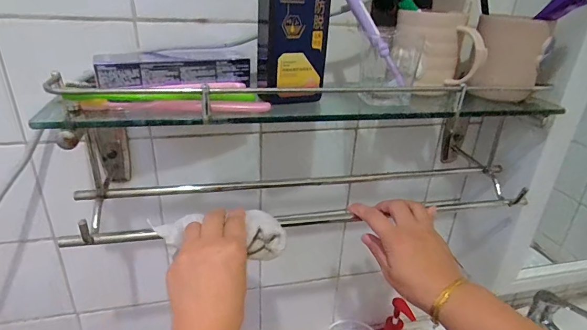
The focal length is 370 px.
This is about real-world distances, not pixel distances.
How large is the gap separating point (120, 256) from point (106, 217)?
0.271 ft

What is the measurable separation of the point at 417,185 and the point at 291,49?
0.387 meters

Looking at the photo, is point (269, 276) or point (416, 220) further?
point (269, 276)

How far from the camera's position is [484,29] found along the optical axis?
1.568 ft

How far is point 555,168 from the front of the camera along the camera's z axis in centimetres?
55.3

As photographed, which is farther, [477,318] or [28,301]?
[28,301]

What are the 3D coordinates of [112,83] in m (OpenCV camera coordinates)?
(-0.193, -0.086, 0.396)

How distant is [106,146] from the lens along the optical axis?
0.503m

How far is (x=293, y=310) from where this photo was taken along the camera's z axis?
2.475ft

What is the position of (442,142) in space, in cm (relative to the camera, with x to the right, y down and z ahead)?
(26.2, -3.9, 65.5)

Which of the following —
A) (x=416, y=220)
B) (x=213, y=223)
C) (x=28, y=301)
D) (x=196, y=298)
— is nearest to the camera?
(x=196, y=298)

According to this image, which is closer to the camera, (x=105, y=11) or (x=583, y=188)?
(x=105, y=11)

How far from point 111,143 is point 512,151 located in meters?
0.578

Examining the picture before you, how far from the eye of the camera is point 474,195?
69.2 centimetres

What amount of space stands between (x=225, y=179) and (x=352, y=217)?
0.701ft

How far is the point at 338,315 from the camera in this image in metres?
0.780

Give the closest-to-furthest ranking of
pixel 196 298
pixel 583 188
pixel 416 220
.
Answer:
pixel 196 298, pixel 416 220, pixel 583 188

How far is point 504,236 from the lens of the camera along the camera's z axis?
24.28 inches

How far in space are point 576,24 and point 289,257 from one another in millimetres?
559

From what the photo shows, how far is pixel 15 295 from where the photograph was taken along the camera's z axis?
1.934 feet

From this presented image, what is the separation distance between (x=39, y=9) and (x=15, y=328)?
0.505 meters

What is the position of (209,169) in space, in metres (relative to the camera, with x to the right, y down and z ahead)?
(-0.130, 0.008, 0.571)

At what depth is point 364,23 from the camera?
42.7cm
